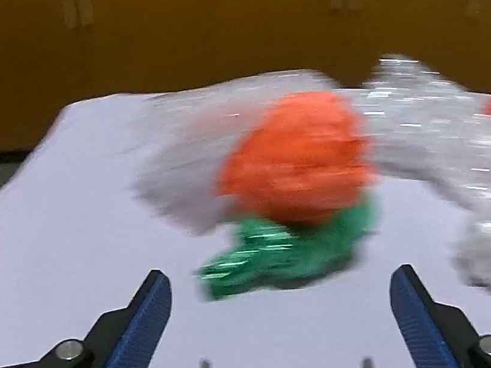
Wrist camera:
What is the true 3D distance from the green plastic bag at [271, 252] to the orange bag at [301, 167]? 53 millimeters
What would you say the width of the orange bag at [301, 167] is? 63 millimeters
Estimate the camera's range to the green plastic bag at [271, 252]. 195 millimeters
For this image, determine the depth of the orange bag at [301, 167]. 171 millimeters
